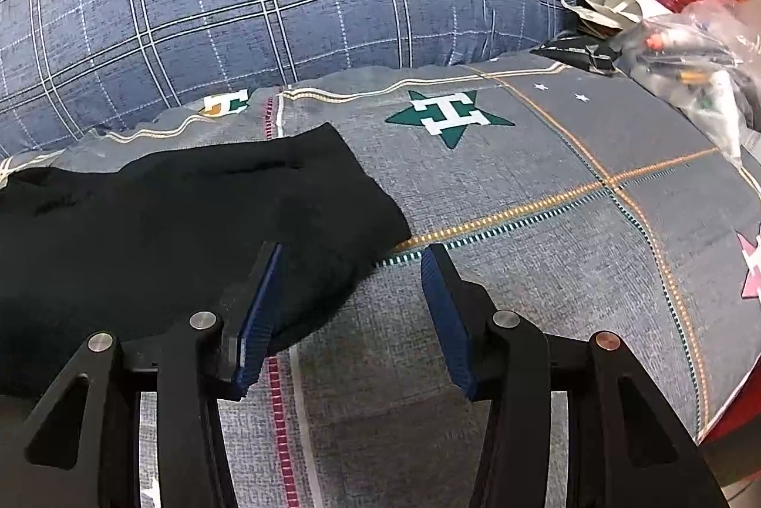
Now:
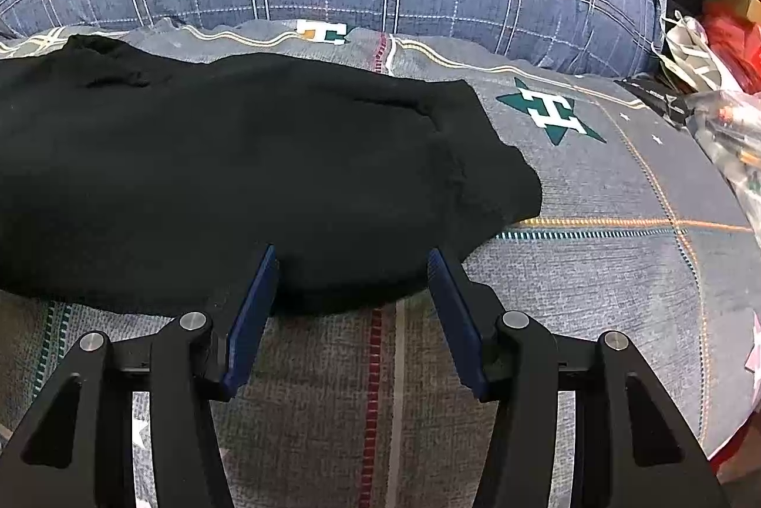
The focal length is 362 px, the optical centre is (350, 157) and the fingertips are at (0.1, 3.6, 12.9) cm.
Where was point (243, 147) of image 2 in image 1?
[148, 243]
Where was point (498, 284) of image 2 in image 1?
[389, 310]
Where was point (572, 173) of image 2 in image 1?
[471, 172]
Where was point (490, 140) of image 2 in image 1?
[352, 178]
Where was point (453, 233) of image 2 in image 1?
[329, 274]
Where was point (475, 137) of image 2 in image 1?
[337, 179]
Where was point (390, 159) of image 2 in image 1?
[260, 223]
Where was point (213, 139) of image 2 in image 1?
[123, 243]
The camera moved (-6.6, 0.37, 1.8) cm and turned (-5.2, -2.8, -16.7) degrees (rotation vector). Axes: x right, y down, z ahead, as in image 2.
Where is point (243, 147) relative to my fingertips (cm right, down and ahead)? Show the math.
In image 1: (148, 243)
Lens distortion: too large to triangulate
Depth by eye ~ 17.4 cm
Right of the camera ~ -5.3 cm
Down from the camera ~ -0.5 cm
From the fingertips = (right, down, depth) - fingertips = (-5.3, -0.5, 17.4) - (0.1, 3.6, 12.9) = (-5.4, -4.1, 4.5) cm
If I closed now, would that point be between the fingertips? no
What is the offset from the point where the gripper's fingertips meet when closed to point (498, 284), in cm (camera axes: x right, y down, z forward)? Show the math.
In image 1: (389, 310)
Lens distortion: too large to triangulate
Depth by eye ~ 16.0 cm
Right of the camera ~ 7.3 cm
Down from the camera ~ 6.2 cm
From the fingertips = (right, down, depth) - fingertips = (7.3, 6.2, 16.0) - (0.1, 3.6, 12.9) = (7.2, 2.6, 3.1) cm
If I closed now, would that point be between the fingertips? no
